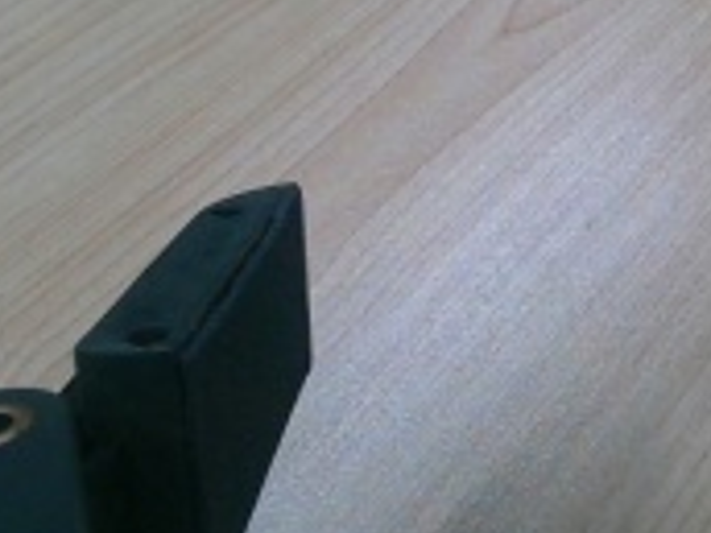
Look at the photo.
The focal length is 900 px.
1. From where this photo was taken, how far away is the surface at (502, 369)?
13.9 centimetres
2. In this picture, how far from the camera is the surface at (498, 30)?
18.3 centimetres
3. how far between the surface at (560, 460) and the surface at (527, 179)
5.3 centimetres
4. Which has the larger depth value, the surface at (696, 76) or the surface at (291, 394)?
the surface at (696, 76)
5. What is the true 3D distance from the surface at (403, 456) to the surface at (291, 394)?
4.0 centimetres
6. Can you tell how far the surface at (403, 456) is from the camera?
13.4 centimetres
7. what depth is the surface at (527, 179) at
15.9 centimetres
